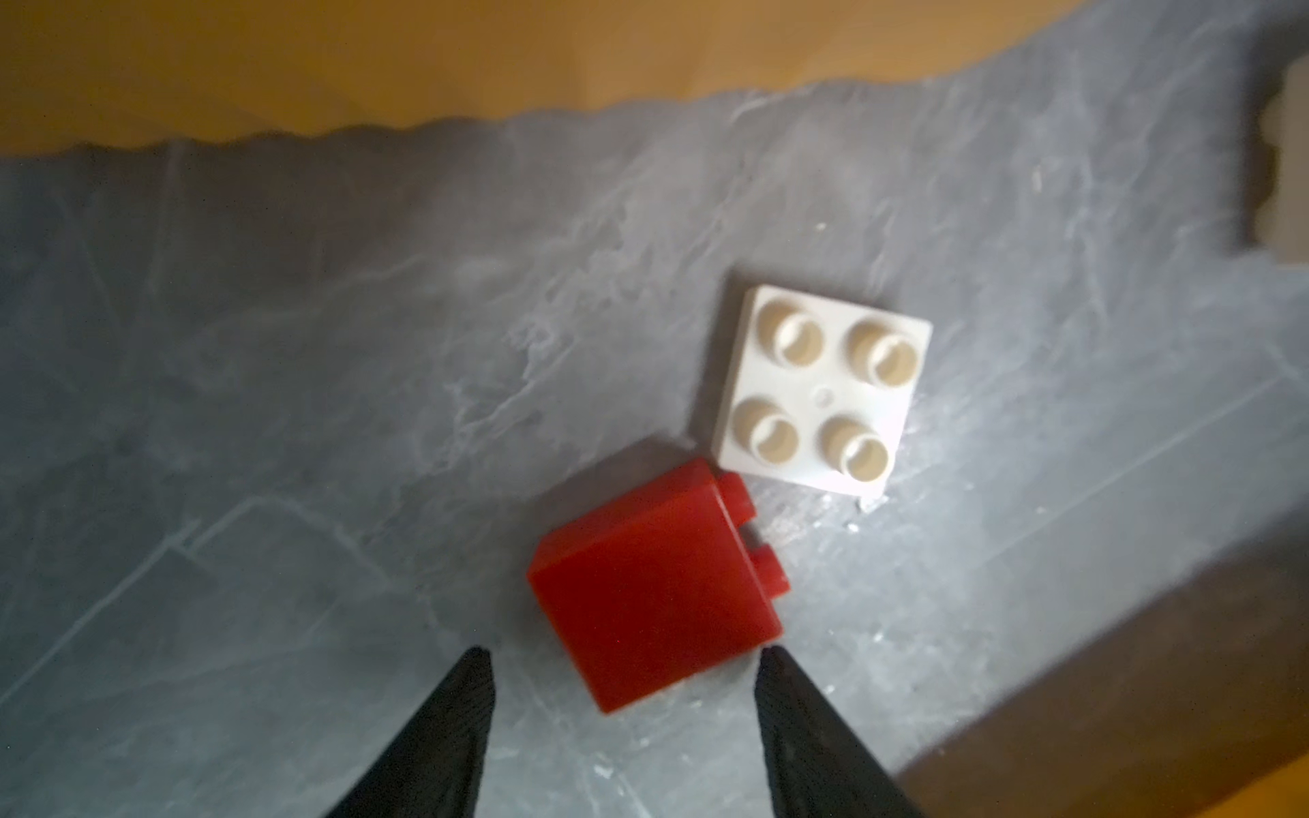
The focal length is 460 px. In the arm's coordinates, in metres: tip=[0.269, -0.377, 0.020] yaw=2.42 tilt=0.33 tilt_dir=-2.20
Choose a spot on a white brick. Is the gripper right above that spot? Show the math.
White brick: at (822, 389)
Spot straight below the gripper: (630, 675)
Offset right in the picture ~ 0.035 m
Offset up in the picture ~ 0.056 m
Picture right, in the arm's axes = (cos(yaw), sin(yaw)) = (cos(2.42), sin(2.42)) = (-0.751, 0.661)
Picture up, in the arm's axes = (-sin(yaw), cos(yaw)) = (-0.661, -0.751)
Move = offset right * picture right + offset up * picture up = 0.035 * (-0.751, 0.661) + 0.056 * (-0.661, -0.751) = (-0.063, -0.019) m
New position = tip + move = (0.269, -0.377) + (-0.063, -0.019) = (0.206, -0.396) m
Length of the move = sqrt((-0.063)**2 + (-0.019)**2) = 0.066 m
Lined up (within 0.02 m)? 0.066 >= 0.02, so no
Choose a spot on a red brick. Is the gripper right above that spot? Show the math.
Red brick: at (655, 588)
Spot straight below the gripper: (630, 675)
Offset right in the picture ~ 0.004 m
Offset up in the picture ~ 0.022 m
Picture right, in the arm's axes = (cos(yaw), sin(yaw)) = (cos(2.42), sin(2.42)) = (-0.751, 0.661)
Picture up, in the arm's axes = (-sin(yaw), cos(yaw)) = (-0.661, -0.751)
Move = offset right * picture right + offset up * picture up = 0.004 * (-0.751, 0.661) + 0.022 * (-0.661, -0.751) = (-0.018, -0.014) m
New position = tip + move = (0.269, -0.377) + (-0.018, -0.014) = (0.251, -0.391) m
Length of the move = sqrt((-0.018)**2 + (-0.014)**2) = 0.023 m
Lined up (within 0.02 m)? 0.023 >= 0.02, so no
